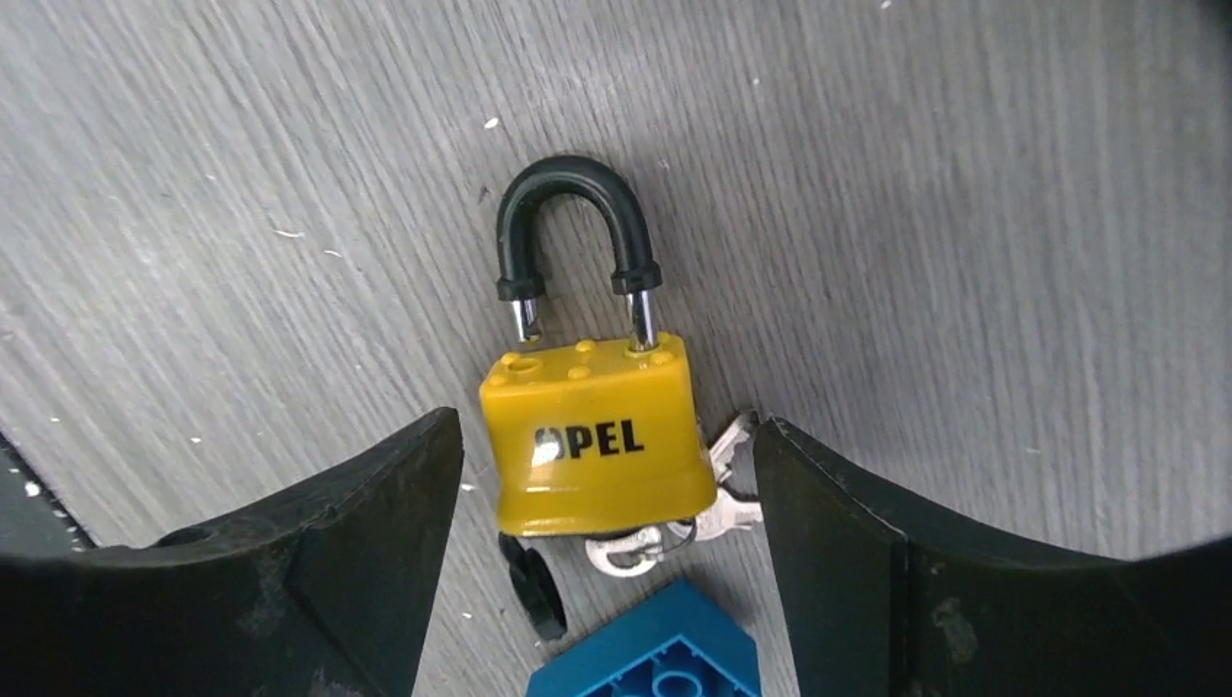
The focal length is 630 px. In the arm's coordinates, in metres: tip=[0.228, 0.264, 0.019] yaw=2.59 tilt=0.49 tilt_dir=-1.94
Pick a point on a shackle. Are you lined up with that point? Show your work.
Shackle: at (562, 174)
Spot straight below the gripper: (606, 421)
Gap right in the picture ≈ -0.008 m
Gap up in the picture ≈ 0.057 m
Picture right, in the arm's axes = (cos(yaw), sin(yaw)) = (cos(2.59), sin(2.59)) = (-0.852, 0.524)
Picture up, in the arm's axes = (-sin(yaw), cos(yaw)) = (-0.524, -0.852)
Move = gap right × picture right + gap up × picture up = -0.008 × (-0.852, 0.524) + 0.057 × (-0.524, -0.852) = (-0.023, -0.053) m
New position = tip + move = (0.228, 0.264) + (-0.023, -0.053) = (0.205, 0.211) m
Length of the move = √((-0.023)² + (-0.053)²) = 0.058 m
Lined up (within 0.02 m)? 0.058 ≥ 0.02, so no
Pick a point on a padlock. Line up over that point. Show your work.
Padlock: at (587, 402)
Spot straight below the gripper: (606, 421)
Gap right in the picture ≈ -0.001 m
Gap up in the picture ≈ 0.016 m
Picture right, in the arm's axes = (cos(yaw), sin(yaw)) = (cos(2.59), sin(2.59)) = (-0.852, 0.524)
Picture up, in the arm's axes = (-sin(yaw), cos(yaw)) = (-0.524, -0.852)
Move = gap right × picture right + gap up × picture up = -0.001 × (-0.852, 0.524) + 0.016 × (-0.524, -0.852) = (-0.008, -0.014) m
New position = tip + move = (0.228, 0.264) + (-0.008, -0.014) = (0.220, 0.250) m
Length of the move = √((-0.008)² + (-0.014)²) = 0.016 m
Already lined up (within 0.02 m)? 0.016 < 0.02, so yes
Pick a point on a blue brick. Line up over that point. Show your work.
Blue brick: at (673, 649)
Spot straight below the gripper: (606, 421)
Gap right in the picture ≈ 0.018 m
Gap up in the picture ≈ -0.066 m
Picture right, in the arm's axes = (cos(yaw), sin(yaw)) = (cos(2.59), sin(2.59)) = (-0.852, 0.524)
Picture up, in the arm's axes = (-sin(yaw), cos(yaw)) = (-0.524, -0.852)
Move = gap right × picture right + gap up × picture up = 0.018 × (-0.852, 0.524) + (-0.066) × (-0.524, -0.852) = (0.019, 0.066) m
New position = tip + move = (0.228, 0.264) + (0.019, 0.066) = (0.247, 0.330) m
Length of the move = √(0.019² + 0.066²) = 0.069 m
Already lined up (within 0.02 m)? 0.069 ≥ 0.02, so no
